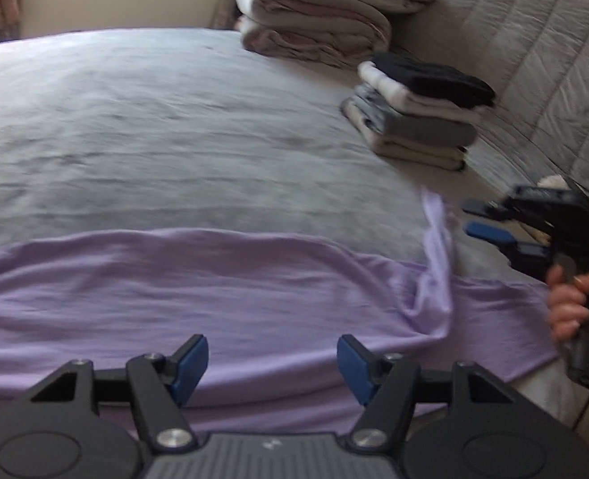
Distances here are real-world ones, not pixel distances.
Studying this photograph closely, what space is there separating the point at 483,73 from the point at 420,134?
562 mm

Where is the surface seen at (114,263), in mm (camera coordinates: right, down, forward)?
(-127, 15, 211)

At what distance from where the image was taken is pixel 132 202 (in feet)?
0.914

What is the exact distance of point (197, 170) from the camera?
1.124 feet

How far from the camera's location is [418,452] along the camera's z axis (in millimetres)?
52

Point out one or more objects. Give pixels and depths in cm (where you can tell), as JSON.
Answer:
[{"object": "thin garment", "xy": [195, 286], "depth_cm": 22.3}, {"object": "bed", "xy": [141, 125], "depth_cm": 40.2}, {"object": "quilted headboard", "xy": [544, 58]}]

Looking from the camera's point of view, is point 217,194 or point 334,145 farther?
point 334,145

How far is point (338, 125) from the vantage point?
0.557 m

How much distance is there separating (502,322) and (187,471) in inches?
12.52

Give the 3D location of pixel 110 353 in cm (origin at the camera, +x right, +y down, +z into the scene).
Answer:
(-10.9, 6.7, 16.8)

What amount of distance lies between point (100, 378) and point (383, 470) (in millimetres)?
78

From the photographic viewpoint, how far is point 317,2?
2.894 ft

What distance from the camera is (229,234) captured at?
0.830 feet

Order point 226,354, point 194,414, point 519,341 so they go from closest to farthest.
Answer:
point 194,414 < point 226,354 < point 519,341

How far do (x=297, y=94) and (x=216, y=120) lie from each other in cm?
26.2

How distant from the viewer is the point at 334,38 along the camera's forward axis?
982 mm

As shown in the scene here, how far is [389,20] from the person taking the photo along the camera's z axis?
43.09 inches

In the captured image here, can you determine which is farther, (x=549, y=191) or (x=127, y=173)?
(x=127, y=173)
